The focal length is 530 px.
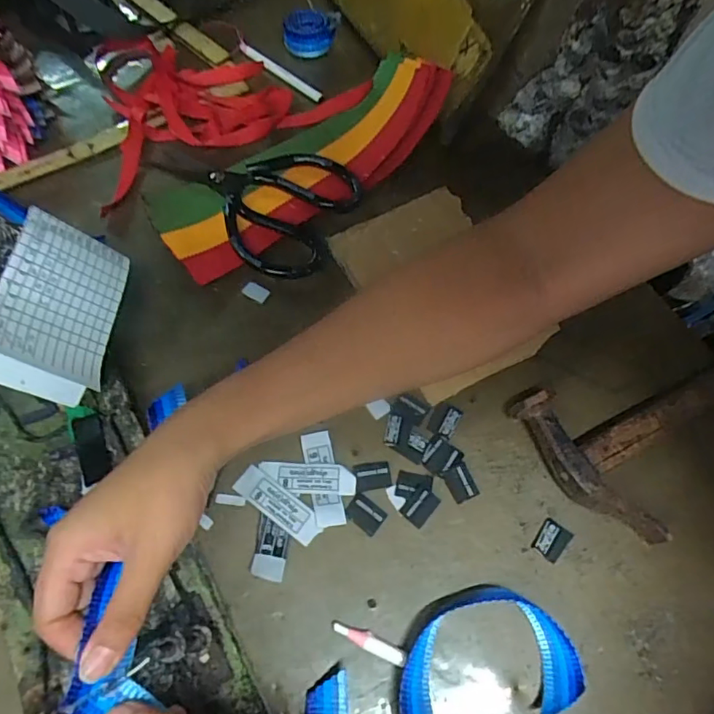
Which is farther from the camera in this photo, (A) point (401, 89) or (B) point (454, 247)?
(A) point (401, 89)

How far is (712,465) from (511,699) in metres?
0.217

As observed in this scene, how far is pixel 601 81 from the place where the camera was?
0.439 metres

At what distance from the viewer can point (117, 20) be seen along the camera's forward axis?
514 mm

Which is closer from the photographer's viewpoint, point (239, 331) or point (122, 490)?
point (122, 490)

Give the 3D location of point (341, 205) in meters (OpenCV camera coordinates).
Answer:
(-0.014, -0.130, 0.453)

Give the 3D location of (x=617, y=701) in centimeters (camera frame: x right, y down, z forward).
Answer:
(15.4, 20.3, 31.0)

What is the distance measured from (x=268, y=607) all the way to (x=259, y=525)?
49mm

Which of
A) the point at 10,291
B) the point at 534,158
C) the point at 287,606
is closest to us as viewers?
the point at 10,291

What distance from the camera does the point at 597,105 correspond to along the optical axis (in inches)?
18.17

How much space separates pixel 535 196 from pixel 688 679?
302 mm

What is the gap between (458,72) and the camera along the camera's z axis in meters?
0.469

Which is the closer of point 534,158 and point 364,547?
point 364,547

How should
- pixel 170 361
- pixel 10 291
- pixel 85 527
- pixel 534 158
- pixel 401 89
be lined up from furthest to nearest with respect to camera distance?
1. pixel 534 158
2. pixel 401 89
3. pixel 170 361
4. pixel 10 291
5. pixel 85 527

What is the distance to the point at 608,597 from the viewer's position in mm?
336

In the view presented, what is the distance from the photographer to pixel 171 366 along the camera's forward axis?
15.13 inches

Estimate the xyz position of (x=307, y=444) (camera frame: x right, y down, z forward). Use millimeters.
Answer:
(-34, 60, 359)

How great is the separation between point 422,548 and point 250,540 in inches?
4.38

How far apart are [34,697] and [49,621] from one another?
7.0 centimetres

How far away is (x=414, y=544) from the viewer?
1.126 feet

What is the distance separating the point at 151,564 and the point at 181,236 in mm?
258

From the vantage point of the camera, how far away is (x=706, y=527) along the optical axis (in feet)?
1.190

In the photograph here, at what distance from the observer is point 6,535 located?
31.4 cm
